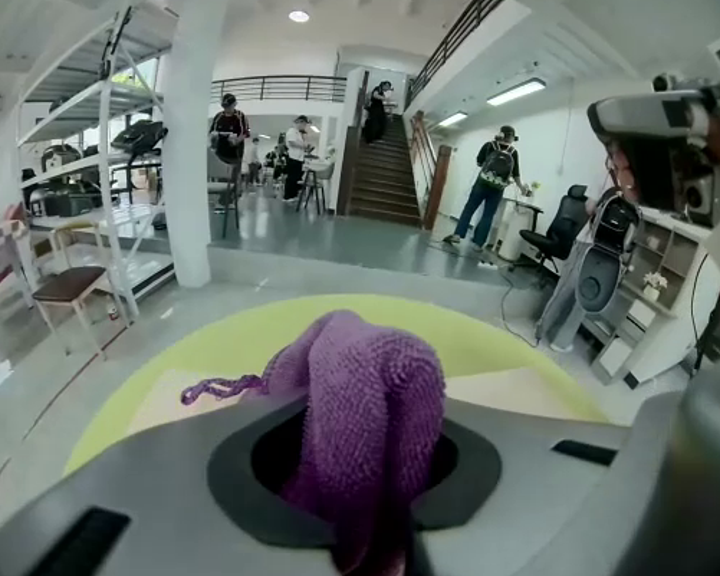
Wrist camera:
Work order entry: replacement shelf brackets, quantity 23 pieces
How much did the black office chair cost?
The photo doesn't show what the chair cost, so I can't tell.
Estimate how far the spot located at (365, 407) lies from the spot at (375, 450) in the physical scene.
The real-world distance between the spot at (375, 450) and the spot located at (365, 407) is approximately 2.1 cm.
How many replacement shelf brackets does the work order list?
The work order lists 23 pieces.
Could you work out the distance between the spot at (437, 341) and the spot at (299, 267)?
Taking depth into account, the spot at (437, 341) and the spot at (299, 267) are 141.3 cm apart.
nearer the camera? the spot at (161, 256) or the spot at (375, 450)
Of the spot at (161, 256) and the spot at (375, 450), the shallower in depth is the spot at (375, 450).
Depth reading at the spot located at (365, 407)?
The spot located at (365, 407) sits 7.2 cm from the camera.
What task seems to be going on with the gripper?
The gripper seems to be holding or moving a purple, textured fabric item over a round yellow-green surface.
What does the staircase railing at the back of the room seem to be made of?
The railing beside the stairs looks like it is made of wood.
